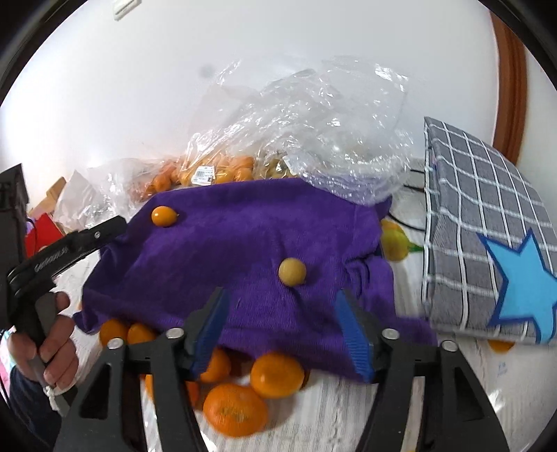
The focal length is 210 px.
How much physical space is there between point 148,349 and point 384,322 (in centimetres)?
12.8

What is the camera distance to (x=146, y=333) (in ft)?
0.480

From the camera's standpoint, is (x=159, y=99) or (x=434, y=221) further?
(x=159, y=99)

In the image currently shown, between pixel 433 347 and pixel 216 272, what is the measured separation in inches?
7.91

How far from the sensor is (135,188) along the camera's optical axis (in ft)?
1.182

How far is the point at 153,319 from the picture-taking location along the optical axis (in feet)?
0.471

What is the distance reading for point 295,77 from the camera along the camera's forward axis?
30.5cm

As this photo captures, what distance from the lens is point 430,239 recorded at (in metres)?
0.179

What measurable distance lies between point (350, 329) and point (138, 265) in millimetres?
273

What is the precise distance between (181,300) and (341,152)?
10.32 inches

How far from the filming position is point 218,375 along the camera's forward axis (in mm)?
124

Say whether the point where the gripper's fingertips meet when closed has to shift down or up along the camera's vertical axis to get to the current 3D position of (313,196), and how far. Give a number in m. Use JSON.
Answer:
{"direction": "up", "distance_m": 0.087}

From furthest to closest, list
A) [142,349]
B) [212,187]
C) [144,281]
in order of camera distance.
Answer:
[212,187]
[144,281]
[142,349]

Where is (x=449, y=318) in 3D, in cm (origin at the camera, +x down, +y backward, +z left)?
(6.2, -11.8, -12.7)

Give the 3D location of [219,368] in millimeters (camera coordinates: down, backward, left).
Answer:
(93, -126, 45)

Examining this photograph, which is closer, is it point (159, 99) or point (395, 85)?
point (395, 85)

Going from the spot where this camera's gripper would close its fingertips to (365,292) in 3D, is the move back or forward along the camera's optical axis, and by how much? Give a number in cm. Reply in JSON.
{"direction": "forward", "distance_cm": 3.6}

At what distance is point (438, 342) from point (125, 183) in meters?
0.524

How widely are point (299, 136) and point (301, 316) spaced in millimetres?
244

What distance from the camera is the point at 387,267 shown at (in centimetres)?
14.9

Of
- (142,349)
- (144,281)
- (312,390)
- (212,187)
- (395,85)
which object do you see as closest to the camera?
(142,349)

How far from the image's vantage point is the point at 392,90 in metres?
0.164

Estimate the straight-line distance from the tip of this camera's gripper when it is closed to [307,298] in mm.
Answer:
54

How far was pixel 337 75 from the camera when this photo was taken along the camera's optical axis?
0.176 meters

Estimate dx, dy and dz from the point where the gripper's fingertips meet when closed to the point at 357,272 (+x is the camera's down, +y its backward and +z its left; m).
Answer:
(-0.005, -0.052, -0.065)

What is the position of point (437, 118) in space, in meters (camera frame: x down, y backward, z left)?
(-0.241, -0.301, -0.316)
